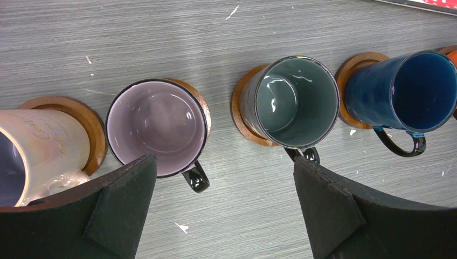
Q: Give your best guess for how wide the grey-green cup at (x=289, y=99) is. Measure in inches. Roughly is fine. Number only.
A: 4
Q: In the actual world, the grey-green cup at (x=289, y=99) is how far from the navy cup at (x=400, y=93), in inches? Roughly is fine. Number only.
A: 6
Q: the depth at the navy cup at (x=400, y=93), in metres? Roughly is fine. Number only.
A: 0.32
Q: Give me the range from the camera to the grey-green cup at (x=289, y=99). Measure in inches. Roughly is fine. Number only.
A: 12
